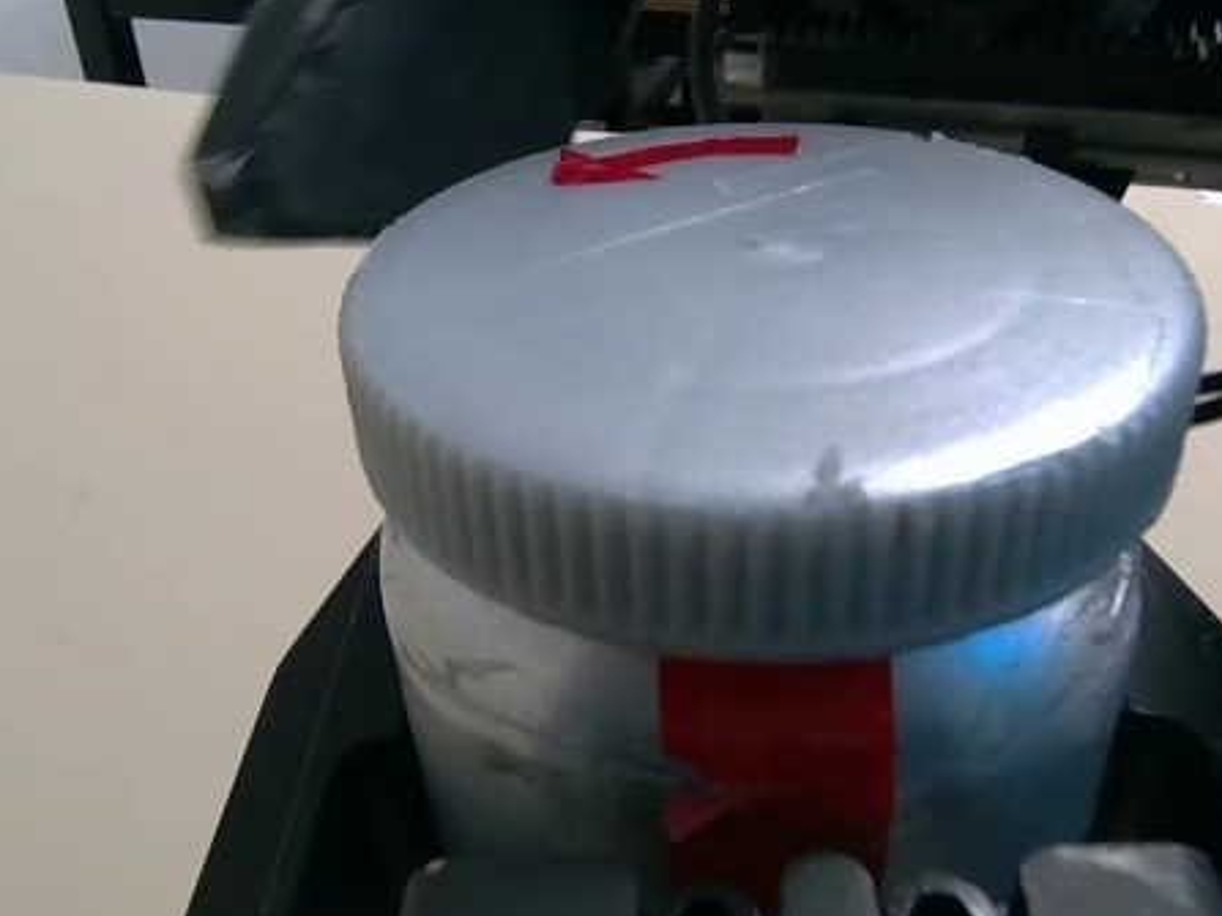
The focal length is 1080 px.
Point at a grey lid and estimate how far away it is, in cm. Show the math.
Location: (846, 397)
Edge pixels: (351, 392), (1193, 392)
Size in pixels = 1193 - 351 = 842 px
Physical size ≈ 5.4 cm
Depth = focal length * physical size / size in pixels = 1080 * 5.4 / 842 = 6.9 cm
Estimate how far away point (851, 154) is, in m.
0.099
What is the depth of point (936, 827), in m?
0.072
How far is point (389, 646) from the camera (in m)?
0.088
